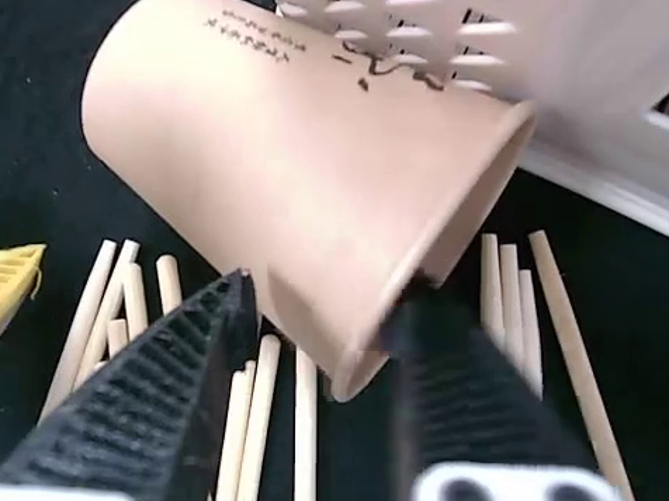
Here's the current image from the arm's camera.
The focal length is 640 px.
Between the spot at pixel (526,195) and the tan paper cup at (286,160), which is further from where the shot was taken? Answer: the spot at pixel (526,195)
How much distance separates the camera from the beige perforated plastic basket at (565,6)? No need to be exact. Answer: around 11 centimetres
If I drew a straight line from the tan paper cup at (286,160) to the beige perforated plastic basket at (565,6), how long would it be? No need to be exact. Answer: around 6 centimetres
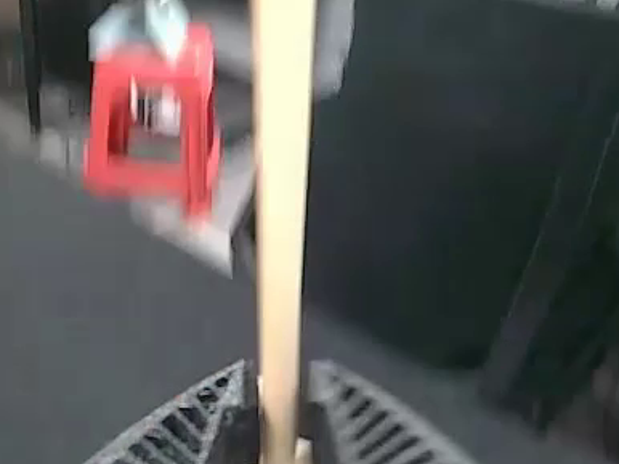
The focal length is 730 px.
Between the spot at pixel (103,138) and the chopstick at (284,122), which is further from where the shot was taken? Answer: the spot at pixel (103,138)
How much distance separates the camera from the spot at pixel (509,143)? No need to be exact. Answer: around 63 centimetres
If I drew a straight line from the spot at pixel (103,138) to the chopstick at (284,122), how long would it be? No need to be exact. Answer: around 143 centimetres
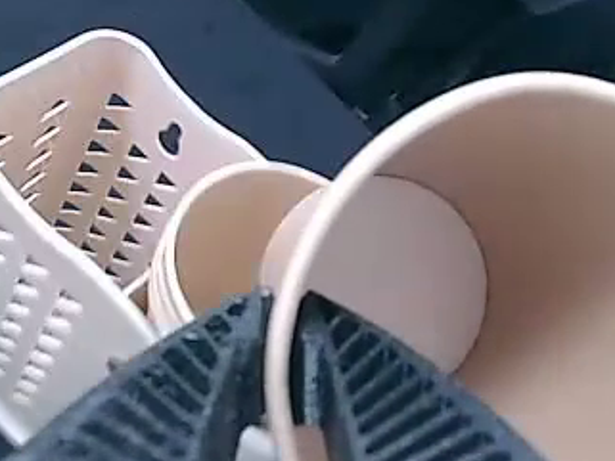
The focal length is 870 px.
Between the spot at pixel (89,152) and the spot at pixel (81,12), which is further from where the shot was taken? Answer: the spot at pixel (81,12)
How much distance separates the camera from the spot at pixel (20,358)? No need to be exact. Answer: around 34 centimetres
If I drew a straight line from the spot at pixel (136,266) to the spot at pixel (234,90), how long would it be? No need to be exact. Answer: around 14 centimetres
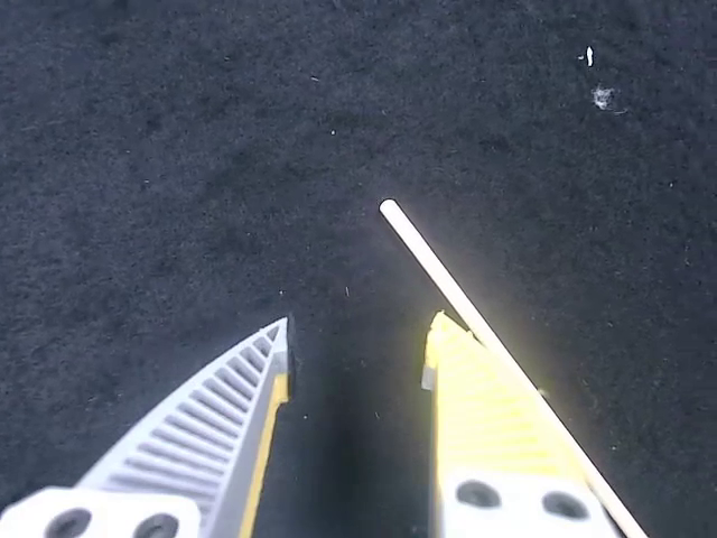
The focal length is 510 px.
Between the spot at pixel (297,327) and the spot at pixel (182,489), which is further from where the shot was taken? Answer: the spot at pixel (297,327)
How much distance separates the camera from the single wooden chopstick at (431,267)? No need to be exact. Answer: around 17 centimetres
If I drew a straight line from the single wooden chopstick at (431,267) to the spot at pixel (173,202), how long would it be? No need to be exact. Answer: around 8 centimetres
